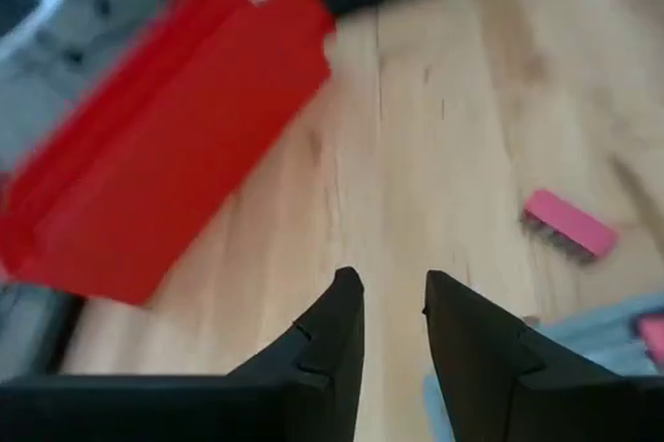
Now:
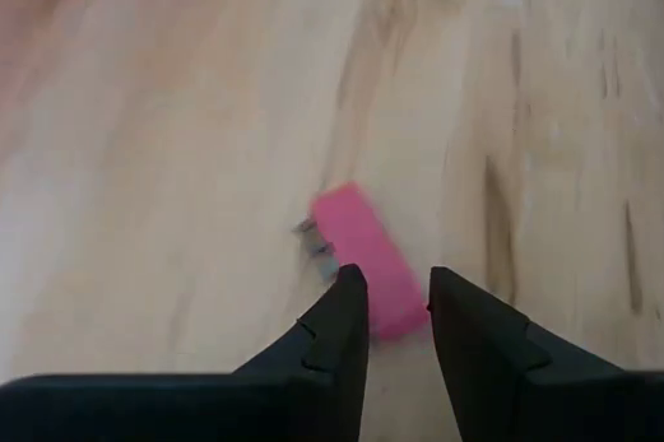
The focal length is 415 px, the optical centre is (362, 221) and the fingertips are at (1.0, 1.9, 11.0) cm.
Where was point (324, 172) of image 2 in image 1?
[518, 186]
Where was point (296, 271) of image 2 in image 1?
[526, 242]
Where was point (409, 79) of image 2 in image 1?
[542, 133]
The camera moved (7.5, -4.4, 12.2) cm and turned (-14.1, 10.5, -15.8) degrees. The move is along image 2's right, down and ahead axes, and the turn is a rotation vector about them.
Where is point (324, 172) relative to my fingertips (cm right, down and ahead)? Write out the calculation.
Match in image 1: (518, 186)
Lens distortion: small
Without the rotation = (518, 186) rotated by (14.1, -10.5, 15.8) degrees = (458, 119)
Disparity in x = 458 - 324 = 134 px
Pixels from centre = 458 - 362 = 96 px
Depth = (focal length × move right - pixels from centre × move ahead) / disparity = (415 × 7.5 - 96 × 12.2) / 134 = (3112.5 - 1171.2) / 134 = 1941.3 / 134 = 14.5 cm
Right of the camera = (x - centre x) × depth / focal length = (324 - 362) × 14.5 / 415 = -1.3 cm
Down from the camera = (y - centre y) × depth / focal length = (172 - 221) × 14.5 / 415 = -1.7 cm
Offset = (right, down, depth) - fingertips = (-1.3, -1.7, 14.5) - (1.0, 1.9, 11.0) = (-2.3, -3.6, 3.5) cm
Would closing now pinch that exact spot? no
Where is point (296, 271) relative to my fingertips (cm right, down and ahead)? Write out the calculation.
Match in image 1: (526, 242)
Lens distortion: small
Without the rotation = (526, 242) rotated by (14.1, -10.5, 15.8) degrees = (447, 174)
Disparity in x = 447 - 296 = 151 px
Pixels from centre = 447 - 362 = 85 px
Depth = (focal length × move right - pixels from centre × move ahead) / disparity = (415 × 7.5 - 85 × 12.2) / 151 = (3112.5 - 1037) / 151 = 2075.5 / 151 = 13.7 cm
Right of the camera = (x - centre x) × depth / focal length = (296 - 362) × 13.7 / 415 = -2.2 cm
Down from the camera = (y - centre y) × depth / focal length = (271 - 221) × 13.7 / 415 = 1.7 cm
Offset = (right, down, depth) - fingertips = (-2.2, 1.7, 13.7) - (1.0, 1.9, 11.0) = (-3.2, -0.2, 2.7) cm
Would closing now pinch that exact spot? no
